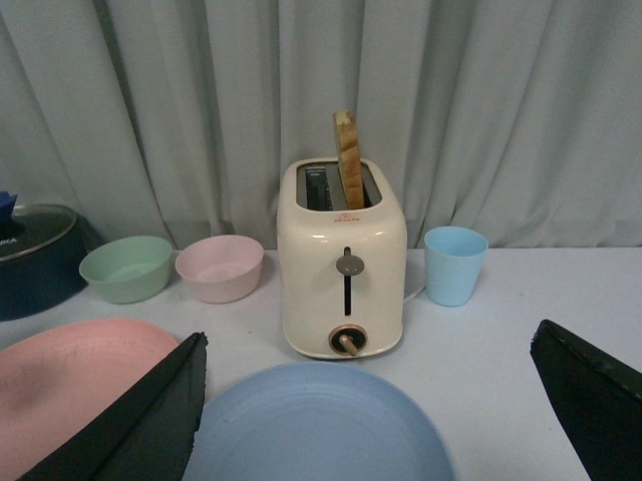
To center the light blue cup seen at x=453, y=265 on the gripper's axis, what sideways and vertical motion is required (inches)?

It's 6 inches to the right and 7 inches down.

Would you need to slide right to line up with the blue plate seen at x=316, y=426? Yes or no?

No.

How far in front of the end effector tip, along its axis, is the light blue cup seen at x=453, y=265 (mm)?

Still 317 millimeters.

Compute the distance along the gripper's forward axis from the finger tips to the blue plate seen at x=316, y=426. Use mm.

152 millimeters.

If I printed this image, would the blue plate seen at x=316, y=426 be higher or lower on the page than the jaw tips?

The blue plate seen at x=316, y=426 is lower in the image.

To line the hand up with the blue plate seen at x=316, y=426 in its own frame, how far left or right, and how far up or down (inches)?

Aligning the claw with the blue plate seen at x=316, y=426 in the gripper's own frame takes 1 inch to the left and 10 inches down.

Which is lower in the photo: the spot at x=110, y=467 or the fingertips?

The spot at x=110, y=467 is lower in the photo.

